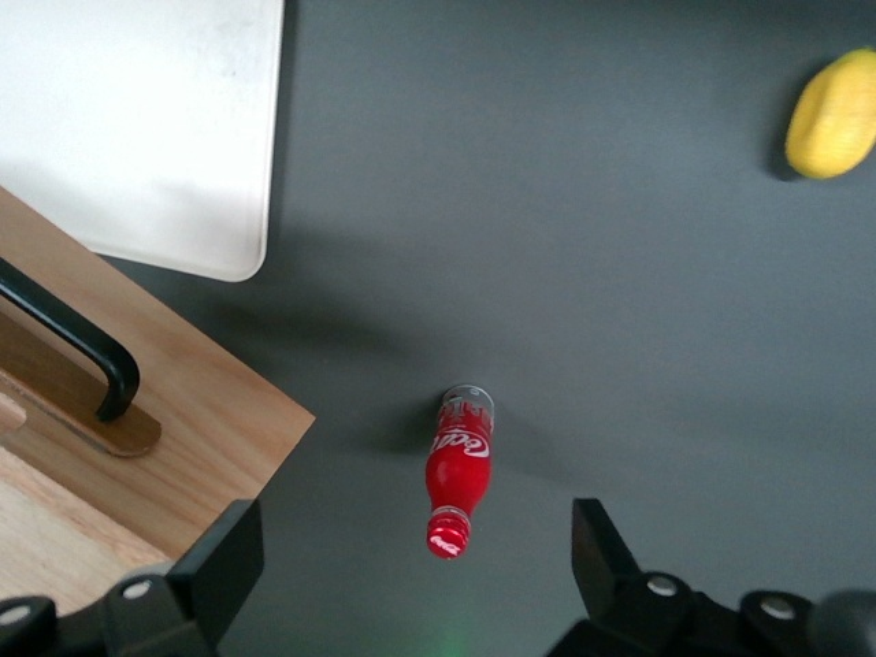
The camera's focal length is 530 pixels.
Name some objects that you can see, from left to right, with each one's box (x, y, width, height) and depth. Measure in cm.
white plastic tray: [0, 0, 283, 281], 45.8 cm
red coca-cola bottle: [426, 385, 68, 173], 39.8 cm
yellow mango: [786, 48, 90, 130], 36.5 cm

